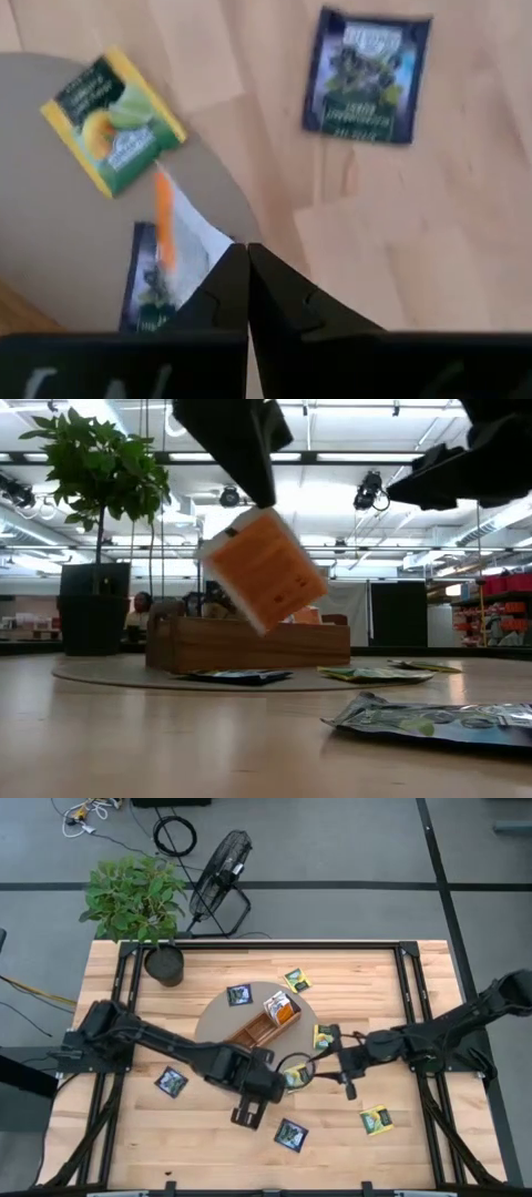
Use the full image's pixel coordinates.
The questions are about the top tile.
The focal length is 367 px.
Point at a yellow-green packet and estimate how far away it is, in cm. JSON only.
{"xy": [112, 122], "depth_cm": 22.8}
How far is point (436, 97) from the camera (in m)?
0.22
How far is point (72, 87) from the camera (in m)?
0.23
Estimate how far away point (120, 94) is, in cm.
22.8
